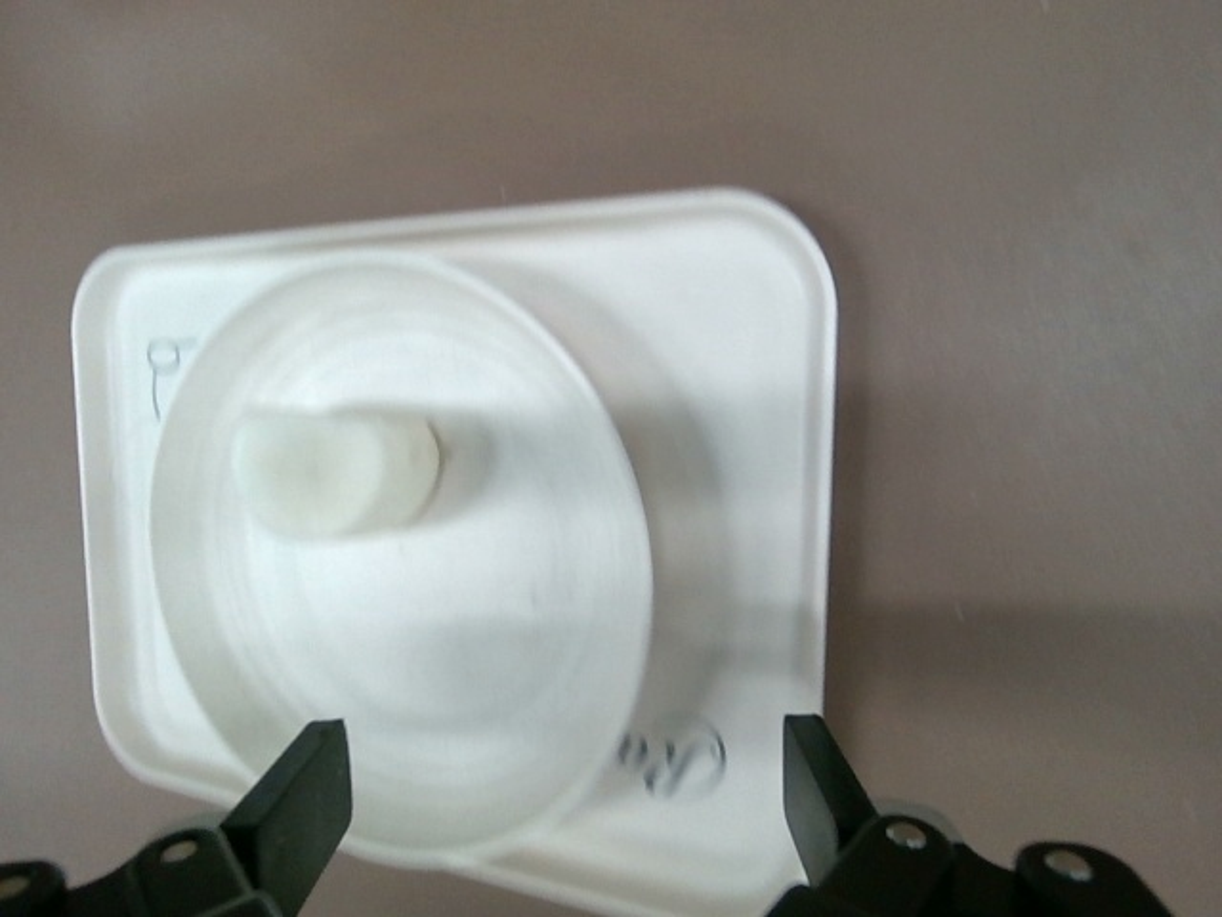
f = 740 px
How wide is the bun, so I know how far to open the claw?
3.8 cm
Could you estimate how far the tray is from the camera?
21.0 cm
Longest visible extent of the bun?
6.3 cm
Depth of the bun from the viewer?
22.3 cm
